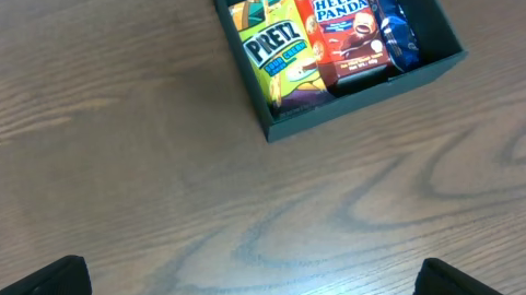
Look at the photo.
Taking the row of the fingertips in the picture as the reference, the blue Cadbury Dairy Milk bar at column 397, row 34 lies above it.
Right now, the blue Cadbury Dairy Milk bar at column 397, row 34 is 36 centimeters from the gripper tips.
